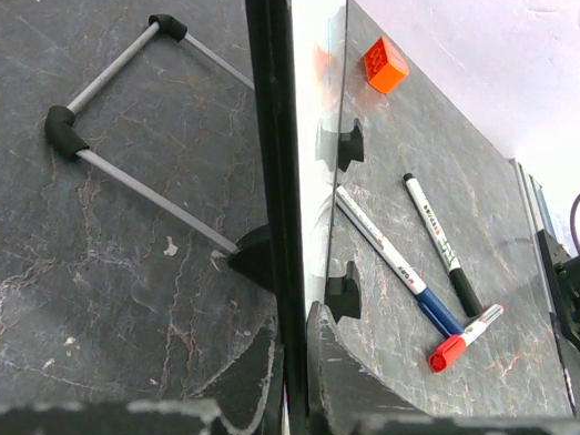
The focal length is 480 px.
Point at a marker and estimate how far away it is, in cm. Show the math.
Pixel: (457, 275)
Edges: (406, 173), (477, 315)
Apparent span = sqrt((477 - 406)**2 + (315 - 173)**2) = 159 px
Actual span ~ 13.9 cm
Distance = focal length * actual span / apparent span = 480 * 13.9 / 159 = 42.0 cm
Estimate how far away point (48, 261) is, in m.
0.18
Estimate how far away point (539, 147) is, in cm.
78.4
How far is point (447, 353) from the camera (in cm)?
30.9
